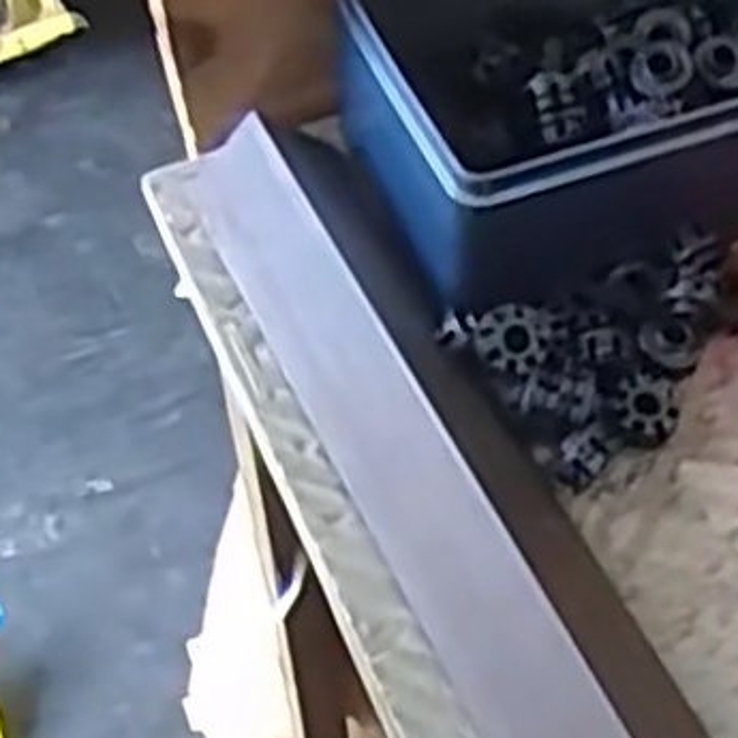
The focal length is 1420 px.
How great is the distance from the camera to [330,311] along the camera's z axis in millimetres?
406

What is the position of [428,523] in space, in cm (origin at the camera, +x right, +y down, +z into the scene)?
(1.5, 4.0, 36.3)

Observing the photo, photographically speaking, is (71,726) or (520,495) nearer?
(520,495)

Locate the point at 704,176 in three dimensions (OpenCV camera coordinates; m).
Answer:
(0.095, -0.055, 0.400)

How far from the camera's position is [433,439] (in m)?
0.368

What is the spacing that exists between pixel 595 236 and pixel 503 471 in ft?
0.250

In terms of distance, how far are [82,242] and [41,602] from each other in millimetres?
423

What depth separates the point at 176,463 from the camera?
1.368 metres

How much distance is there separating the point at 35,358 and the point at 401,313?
1107 mm

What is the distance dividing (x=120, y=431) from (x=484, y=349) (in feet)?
3.404

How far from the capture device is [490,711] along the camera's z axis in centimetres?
34.0

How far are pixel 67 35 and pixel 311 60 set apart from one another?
4.315ft

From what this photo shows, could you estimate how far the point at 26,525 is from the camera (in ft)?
4.374

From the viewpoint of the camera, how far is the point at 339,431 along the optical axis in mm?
393

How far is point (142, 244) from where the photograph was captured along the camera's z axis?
4.982ft

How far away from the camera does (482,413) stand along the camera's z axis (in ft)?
1.267

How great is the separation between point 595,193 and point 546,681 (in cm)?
13.5

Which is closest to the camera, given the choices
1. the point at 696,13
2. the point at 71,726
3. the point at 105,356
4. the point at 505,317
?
the point at 505,317

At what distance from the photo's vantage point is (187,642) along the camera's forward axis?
1238 millimetres

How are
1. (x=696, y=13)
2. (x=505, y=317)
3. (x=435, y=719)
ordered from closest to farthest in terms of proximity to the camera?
(x=435, y=719)
(x=505, y=317)
(x=696, y=13)

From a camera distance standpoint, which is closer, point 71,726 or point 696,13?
point 696,13

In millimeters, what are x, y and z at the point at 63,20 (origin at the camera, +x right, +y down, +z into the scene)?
(-349, -399, 1669)

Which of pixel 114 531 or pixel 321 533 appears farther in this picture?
pixel 114 531
